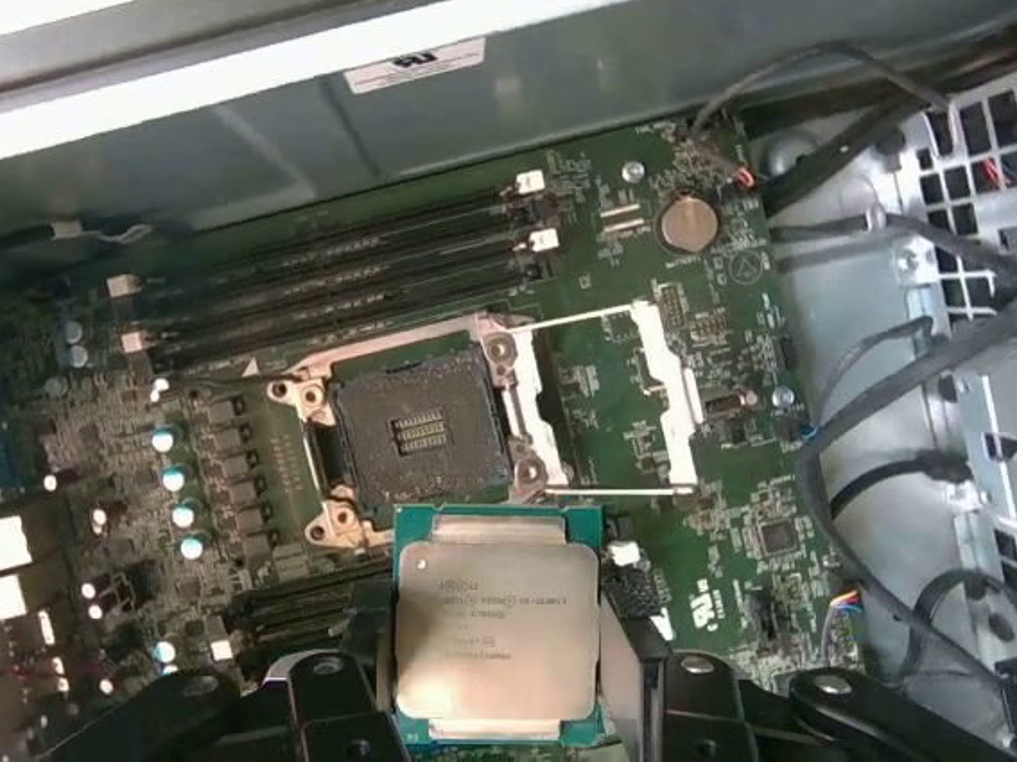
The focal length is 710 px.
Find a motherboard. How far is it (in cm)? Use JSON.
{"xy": [526, 282], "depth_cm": 26.2}
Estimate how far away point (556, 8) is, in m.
0.11
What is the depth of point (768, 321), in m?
0.27
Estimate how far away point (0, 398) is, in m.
0.26
